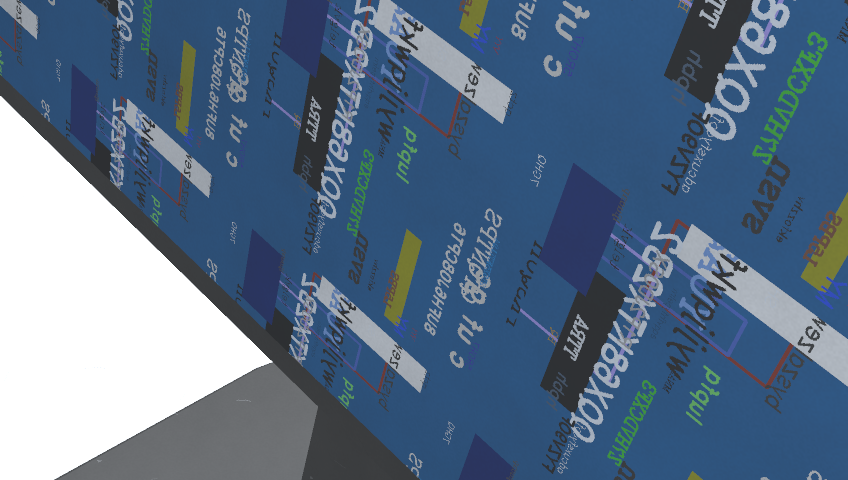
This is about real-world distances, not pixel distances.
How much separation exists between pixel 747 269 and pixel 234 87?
172 millimetres

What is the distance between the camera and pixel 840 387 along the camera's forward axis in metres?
0.262

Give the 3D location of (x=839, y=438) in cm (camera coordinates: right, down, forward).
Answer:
(8.6, 4.1, 26.7)

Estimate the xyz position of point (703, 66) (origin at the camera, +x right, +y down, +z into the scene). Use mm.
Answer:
(56, -35, 256)

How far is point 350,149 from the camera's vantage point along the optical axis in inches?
13.69

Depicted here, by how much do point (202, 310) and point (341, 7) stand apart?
289 millimetres

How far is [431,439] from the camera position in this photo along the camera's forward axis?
37.2cm

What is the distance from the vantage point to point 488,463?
1.170 ft

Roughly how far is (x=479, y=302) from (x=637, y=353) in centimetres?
5.0

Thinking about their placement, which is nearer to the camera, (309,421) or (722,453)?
(722,453)

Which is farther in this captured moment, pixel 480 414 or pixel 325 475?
pixel 325 475

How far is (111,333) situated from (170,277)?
45 millimetres

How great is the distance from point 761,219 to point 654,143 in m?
0.028

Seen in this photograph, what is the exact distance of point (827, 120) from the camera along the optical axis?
0.790 ft

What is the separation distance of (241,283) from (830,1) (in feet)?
0.766

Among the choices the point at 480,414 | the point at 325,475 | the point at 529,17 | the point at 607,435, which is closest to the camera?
the point at 529,17

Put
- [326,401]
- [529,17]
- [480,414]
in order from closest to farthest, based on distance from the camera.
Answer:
[529,17]
[480,414]
[326,401]

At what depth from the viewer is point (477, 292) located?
0.332 metres

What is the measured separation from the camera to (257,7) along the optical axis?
0.354 m

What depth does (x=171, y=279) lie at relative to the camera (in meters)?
0.600

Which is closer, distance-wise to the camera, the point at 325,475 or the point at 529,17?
the point at 529,17

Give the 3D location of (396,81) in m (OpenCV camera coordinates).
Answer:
(-0.007, -0.040, 0.324)

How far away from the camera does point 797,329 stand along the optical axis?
0.264m
